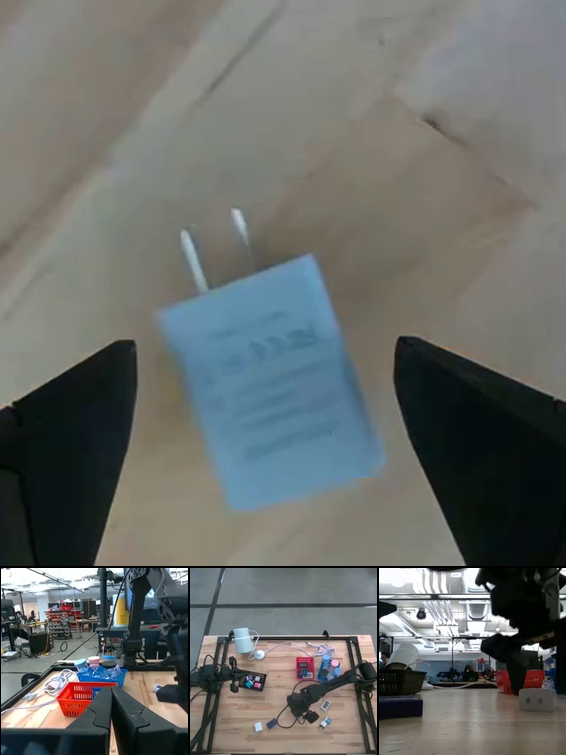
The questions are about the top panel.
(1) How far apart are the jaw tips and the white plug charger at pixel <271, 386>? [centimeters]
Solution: The gap from the gripper tips to the white plug charger at pixel <271, 386> is around 0.5 centimeters.
